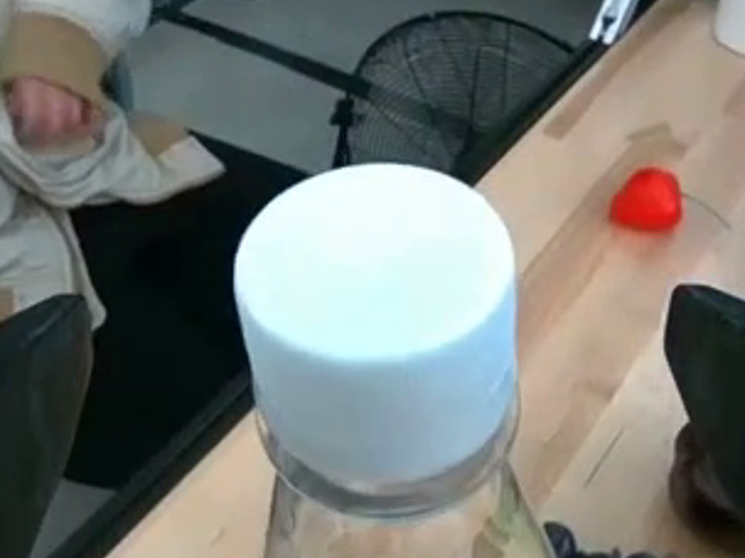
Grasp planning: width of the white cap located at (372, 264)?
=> About 28 millimetres
